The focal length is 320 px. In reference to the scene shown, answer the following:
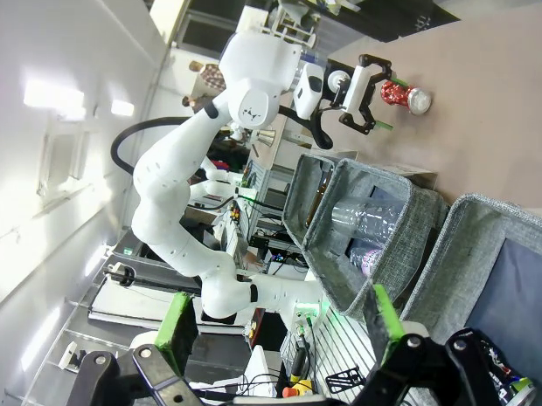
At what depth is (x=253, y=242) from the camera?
101.09 inches

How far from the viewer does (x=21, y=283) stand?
7.003ft

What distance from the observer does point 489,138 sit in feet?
1.216

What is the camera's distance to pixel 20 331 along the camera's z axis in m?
2.061

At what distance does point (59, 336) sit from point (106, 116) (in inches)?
108.28

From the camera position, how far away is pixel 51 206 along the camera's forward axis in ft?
8.466

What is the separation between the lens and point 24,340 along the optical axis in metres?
2.126

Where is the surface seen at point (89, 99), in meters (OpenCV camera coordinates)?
(-2.007, -1.155, 2.991)

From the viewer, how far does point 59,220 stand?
9.202 feet

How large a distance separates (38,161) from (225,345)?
3.062 m

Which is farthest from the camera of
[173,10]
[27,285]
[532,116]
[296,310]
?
[173,10]

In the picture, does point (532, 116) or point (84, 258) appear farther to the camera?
point (84, 258)

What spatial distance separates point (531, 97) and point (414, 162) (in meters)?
0.262

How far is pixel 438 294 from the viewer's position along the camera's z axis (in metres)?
0.356

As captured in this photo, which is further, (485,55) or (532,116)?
(485,55)

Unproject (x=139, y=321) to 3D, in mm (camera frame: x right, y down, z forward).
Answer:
(-1543, 1385, 3315)

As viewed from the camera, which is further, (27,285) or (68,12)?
(27,285)

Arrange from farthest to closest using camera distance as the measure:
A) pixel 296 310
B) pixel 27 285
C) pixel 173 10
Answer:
pixel 173 10 > pixel 27 285 > pixel 296 310

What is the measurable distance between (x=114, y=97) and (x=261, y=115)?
3.945m

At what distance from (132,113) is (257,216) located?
10.922 feet

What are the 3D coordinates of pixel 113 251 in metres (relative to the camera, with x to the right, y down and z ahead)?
(-2.476, 0.757, 4.515)

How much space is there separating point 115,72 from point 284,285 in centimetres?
377.3

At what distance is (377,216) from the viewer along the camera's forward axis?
0.605 metres
